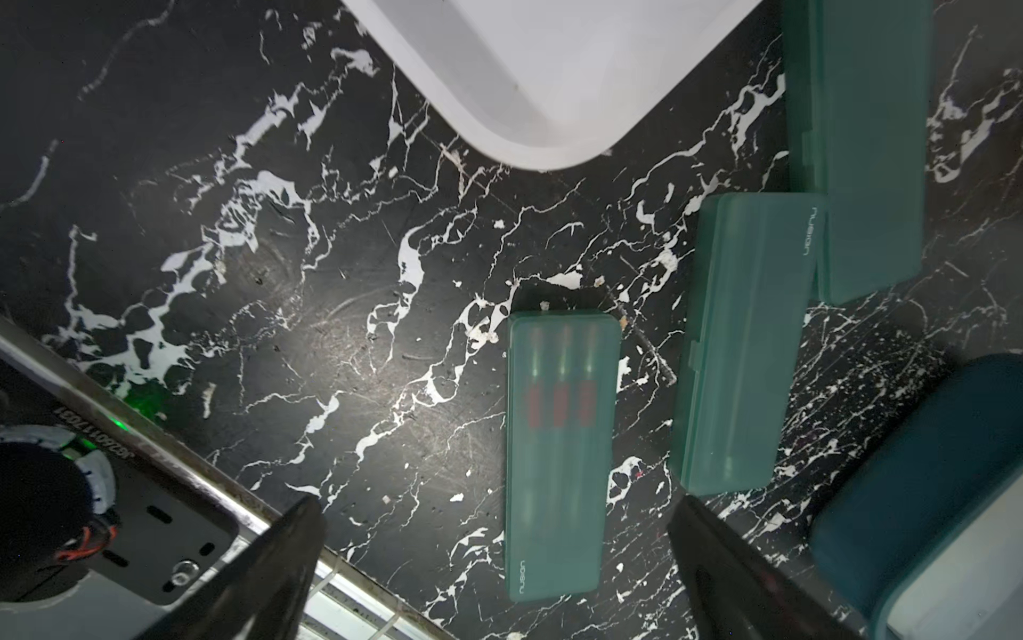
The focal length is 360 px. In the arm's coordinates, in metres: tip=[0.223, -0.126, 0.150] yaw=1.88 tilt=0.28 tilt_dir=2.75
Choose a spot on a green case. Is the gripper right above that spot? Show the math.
Green case: at (562, 350)
Going straight down, the gripper lands at: (460, 337)
Gap right in the image: about 0.059 m
Gap up in the image: about -0.002 m
Image right, in the arm's axes = (cos(yaw), sin(yaw)) = (cos(1.88), sin(1.88)) = (-0.304, 0.953)
Image up, in the arm's axes = (-sin(yaw), cos(yaw)) = (-0.953, -0.304)
Move = gap right * image right + gap up * image up = 0.059 * (-0.304, 0.953) + (-0.002) * (-0.953, -0.304) = (-0.016, 0.057) m
New position = tip + move = (0.223, -0.126) + (-0.016, 0.057) = (0.207, -0.069) m
Distance to move = sqrt((-0.016)^2 + 0.057^2) = 0.059 m
Lined up (within 0.02 m)? 0.059 >= 0.02, so no
